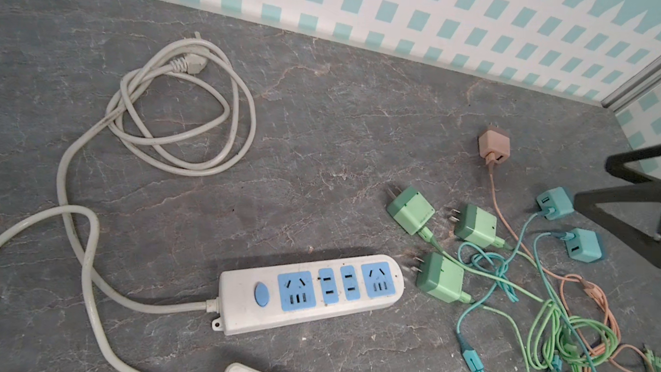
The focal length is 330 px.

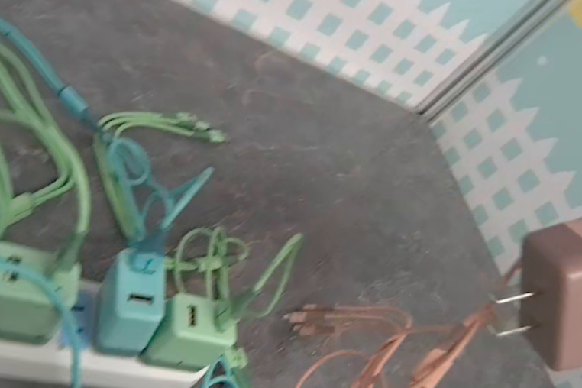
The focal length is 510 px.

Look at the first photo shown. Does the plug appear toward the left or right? right
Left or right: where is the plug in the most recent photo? left
